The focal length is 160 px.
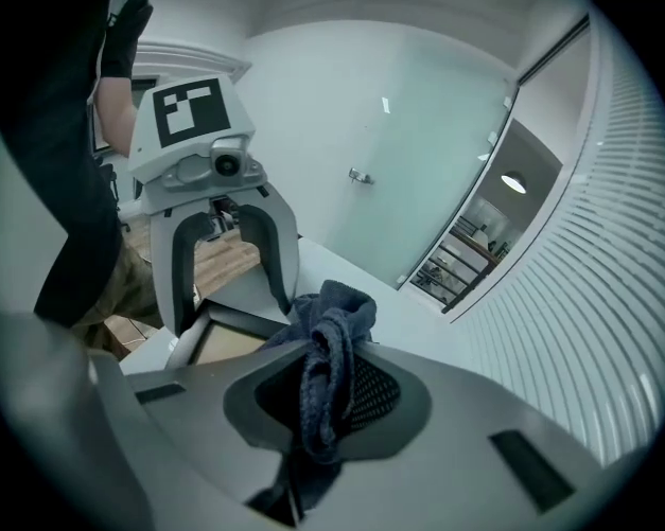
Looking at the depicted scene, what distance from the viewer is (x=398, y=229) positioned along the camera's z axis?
4.281 feet

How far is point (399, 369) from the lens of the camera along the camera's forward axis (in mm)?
64

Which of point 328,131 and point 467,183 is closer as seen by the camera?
point 467,183

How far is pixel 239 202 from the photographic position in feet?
0.339

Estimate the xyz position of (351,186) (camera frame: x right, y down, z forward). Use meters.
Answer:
(0.165, -0.691, 1.293)

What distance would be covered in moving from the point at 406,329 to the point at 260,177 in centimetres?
22.5

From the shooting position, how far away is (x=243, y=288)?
0.148 meters

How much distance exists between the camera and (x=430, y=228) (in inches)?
46.72

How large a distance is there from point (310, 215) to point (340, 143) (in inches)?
29.33

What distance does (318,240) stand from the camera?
1.699 meters

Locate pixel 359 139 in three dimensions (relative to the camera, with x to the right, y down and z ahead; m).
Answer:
(0.213, -1.018, 1.078)

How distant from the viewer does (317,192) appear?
1.444 meters

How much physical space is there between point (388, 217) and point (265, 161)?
4.685 ft

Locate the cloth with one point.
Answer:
(327, 355)

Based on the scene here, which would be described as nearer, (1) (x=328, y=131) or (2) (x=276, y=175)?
(1) (x=328, y=131)

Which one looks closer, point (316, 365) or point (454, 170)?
point (316, 365)

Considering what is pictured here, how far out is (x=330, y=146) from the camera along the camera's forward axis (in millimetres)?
1191

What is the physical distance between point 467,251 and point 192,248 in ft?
6.094
